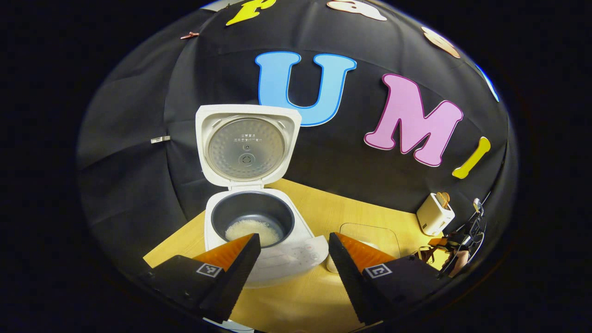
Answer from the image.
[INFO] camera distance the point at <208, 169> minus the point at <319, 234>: -14.7 cm.
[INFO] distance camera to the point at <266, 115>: 29.8 cm.
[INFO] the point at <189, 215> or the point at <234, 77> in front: The point at <234, 77>.
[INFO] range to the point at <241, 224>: 39.8 cm.
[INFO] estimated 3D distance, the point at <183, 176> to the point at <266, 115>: 65.0 cm.
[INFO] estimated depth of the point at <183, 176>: 62.7 cm.
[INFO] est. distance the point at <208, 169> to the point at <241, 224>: 20.8 cm.
